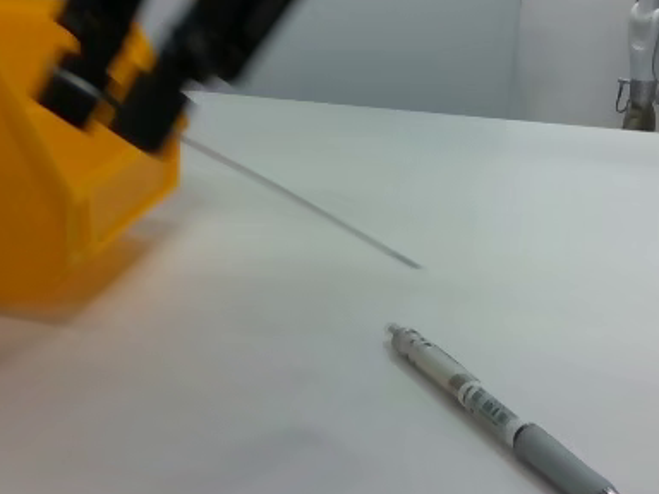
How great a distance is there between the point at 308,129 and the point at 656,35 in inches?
66.08

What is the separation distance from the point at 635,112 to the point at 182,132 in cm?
184.2

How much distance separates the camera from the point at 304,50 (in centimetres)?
92.2

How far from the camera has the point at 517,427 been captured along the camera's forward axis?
37.2cm

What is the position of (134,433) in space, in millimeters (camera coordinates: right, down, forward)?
(-70, 67, 372)

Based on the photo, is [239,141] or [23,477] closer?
[23,477]

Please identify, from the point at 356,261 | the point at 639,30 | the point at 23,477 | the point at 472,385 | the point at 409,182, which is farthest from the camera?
the point at 639,30

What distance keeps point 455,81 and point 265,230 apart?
0.419 meters

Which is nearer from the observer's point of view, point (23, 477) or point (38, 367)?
point (23, 477)

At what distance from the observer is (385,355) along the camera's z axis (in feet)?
1.449

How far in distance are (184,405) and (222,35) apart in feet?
0.535

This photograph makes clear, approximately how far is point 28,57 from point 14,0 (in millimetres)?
30

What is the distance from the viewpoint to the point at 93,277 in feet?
1.644

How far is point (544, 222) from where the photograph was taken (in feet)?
2.014

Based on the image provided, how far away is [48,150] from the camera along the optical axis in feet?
1.378

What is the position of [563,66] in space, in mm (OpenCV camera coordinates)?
(548, -427, 2498)

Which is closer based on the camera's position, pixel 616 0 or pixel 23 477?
pixel 23 477

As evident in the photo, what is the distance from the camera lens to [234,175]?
0.664 m

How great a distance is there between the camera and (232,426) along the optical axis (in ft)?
1.249

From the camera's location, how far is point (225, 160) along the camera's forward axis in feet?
2.269

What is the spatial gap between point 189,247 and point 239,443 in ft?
0.628

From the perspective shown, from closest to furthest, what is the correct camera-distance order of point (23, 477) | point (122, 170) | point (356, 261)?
point (23, 477), point (122, 170), point (356, 261)

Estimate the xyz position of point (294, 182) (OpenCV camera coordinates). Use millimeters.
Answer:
(-22, -41, 659)
